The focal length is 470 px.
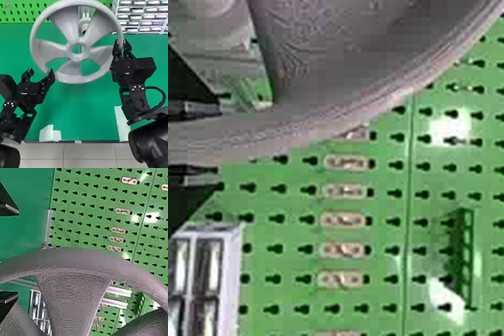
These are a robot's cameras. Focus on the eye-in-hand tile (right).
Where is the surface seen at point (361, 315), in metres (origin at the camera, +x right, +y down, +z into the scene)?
(0.048, 0.253, 0.821)

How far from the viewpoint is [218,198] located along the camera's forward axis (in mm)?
809

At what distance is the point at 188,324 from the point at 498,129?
595mm

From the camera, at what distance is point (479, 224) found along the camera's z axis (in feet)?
2.561

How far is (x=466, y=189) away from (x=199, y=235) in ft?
1.493

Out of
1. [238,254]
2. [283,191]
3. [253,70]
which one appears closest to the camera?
[253,70]

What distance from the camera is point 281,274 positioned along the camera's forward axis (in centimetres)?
80.9

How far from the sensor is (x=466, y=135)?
83.9cm

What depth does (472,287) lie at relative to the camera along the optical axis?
0.773 metres

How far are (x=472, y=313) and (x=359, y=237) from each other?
0.825 feet

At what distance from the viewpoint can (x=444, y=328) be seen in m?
0.831

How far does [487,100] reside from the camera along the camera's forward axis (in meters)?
0.843

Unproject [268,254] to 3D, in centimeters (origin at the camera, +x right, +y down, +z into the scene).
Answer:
(-10.7, 14.3, 80.9)

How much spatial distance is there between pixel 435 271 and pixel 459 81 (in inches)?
13.81

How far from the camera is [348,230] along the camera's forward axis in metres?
0.818

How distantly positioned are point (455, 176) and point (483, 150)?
73 mm

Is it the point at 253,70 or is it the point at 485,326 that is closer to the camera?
the point at 253,70

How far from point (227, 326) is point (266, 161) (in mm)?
263

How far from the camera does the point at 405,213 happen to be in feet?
2.717

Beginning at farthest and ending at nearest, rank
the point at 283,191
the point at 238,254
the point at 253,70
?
1. the point at 283,191
2. the point at 238,254
3. the point at 253,70

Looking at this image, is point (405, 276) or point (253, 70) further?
point (405, 276)

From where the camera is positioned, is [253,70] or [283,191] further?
[283,191]

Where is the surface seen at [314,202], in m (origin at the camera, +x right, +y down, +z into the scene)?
(-0.034, 0.058, 0.818)
